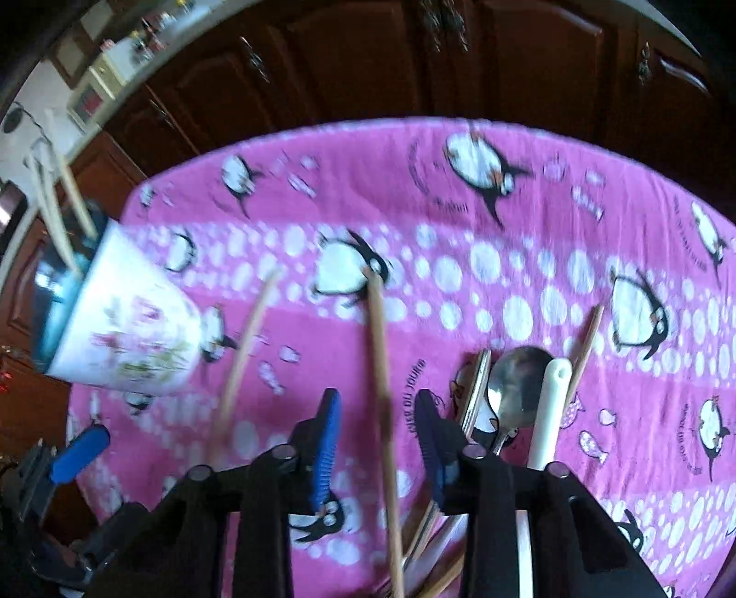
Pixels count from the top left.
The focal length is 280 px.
does the camera sit more than 12 cm from the spot at (268, 379)
Answer: yes
Camera-to-spot at (552, 394) range?
Answer: about 10.6 cm
Guess how far the spot at (521, 278) is from the lens.
Answer: about 14.5 cm
Where along the depth axis is the spot at (400, 181), counting from the camera?
Answer: about 16.1 cm
Distance from camera: which is greater, the spot at (219, 208) or the spot at (129, 364)?
Answer: the spot at (219, 208)
How far does the camera sit from the spot at (192, 263)?
Answer: about 23.0 cm
distance from the spot at (400, 181) to the spot at (219, 208)?
Answer: about 17.0 cm
